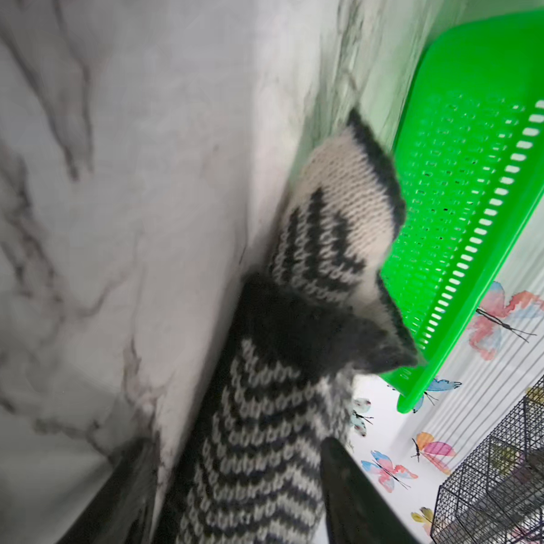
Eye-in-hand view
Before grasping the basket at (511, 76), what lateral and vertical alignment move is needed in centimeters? Right by 17.1 cm; up by 10.7 cm
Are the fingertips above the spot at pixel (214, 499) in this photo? Yes
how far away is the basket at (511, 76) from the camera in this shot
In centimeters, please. Approx. 18.7 cm
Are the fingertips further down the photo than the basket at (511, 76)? Yes
